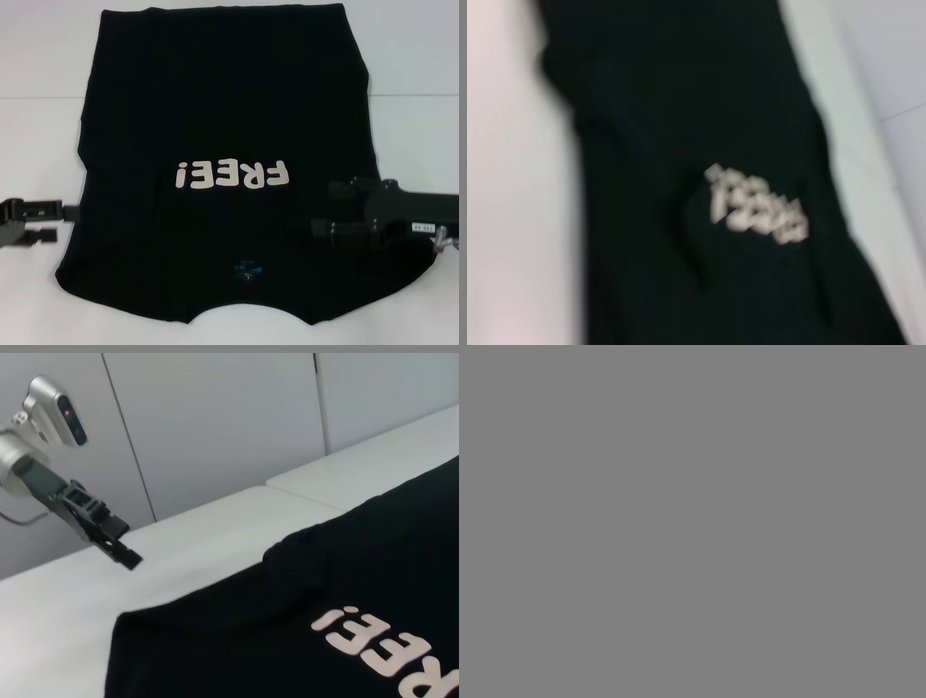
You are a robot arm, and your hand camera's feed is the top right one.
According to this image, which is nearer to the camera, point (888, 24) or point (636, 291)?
point (636, 291)

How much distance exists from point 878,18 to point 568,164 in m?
0.974

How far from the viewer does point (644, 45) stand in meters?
0.376

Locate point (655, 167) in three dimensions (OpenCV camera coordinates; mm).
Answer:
(-30, -3, 320)

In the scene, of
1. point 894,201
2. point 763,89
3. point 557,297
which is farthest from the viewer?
point 894,201

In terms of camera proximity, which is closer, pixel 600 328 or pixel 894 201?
pixel 600 328

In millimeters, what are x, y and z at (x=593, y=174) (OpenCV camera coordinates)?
(-62, 1, 270)

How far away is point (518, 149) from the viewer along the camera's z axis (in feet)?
0.775

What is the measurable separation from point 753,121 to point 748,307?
223 mm

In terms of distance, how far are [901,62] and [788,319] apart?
787 mm

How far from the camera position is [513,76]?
0.829 feet

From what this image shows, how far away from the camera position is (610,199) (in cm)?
27.3

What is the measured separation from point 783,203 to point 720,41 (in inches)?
7.79

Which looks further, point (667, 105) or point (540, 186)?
point (667, 105)

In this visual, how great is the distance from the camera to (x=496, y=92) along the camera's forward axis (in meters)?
0.240

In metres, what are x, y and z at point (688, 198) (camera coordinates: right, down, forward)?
(-0.006, 0.020, 0.340)

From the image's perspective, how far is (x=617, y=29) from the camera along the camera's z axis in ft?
1.155

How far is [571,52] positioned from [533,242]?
5.36 inches

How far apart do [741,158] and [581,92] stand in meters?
0.199

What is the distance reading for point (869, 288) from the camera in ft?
1.929

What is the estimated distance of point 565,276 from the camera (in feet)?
0.753

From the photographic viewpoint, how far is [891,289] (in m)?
0.696

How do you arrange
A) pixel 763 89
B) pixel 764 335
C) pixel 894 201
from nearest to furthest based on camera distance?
pixel 764 335
pixel 763 89
pixel 894 201
